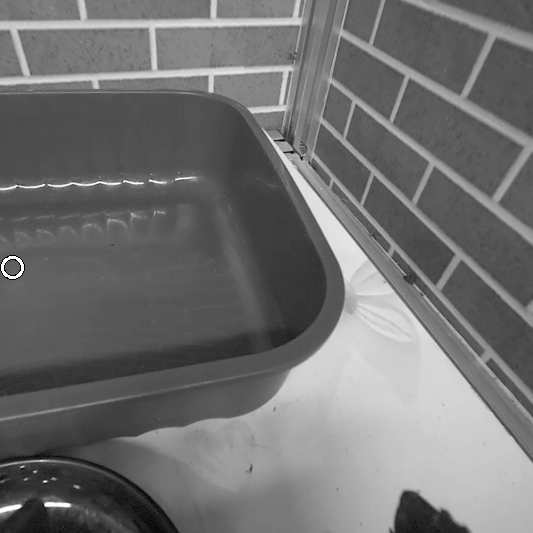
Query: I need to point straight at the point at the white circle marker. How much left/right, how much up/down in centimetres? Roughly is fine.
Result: 13 centimetres to the left, then 1 centimetre up.
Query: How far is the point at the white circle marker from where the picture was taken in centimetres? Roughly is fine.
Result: 24 centimetres.
